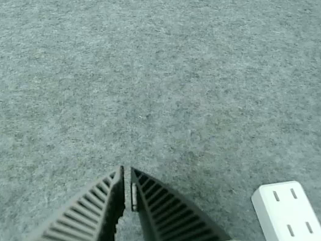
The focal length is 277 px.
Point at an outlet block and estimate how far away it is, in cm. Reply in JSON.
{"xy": [291, 221], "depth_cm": 16.6}
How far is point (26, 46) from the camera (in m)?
0.254
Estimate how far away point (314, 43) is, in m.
0.266
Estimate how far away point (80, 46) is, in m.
0.257
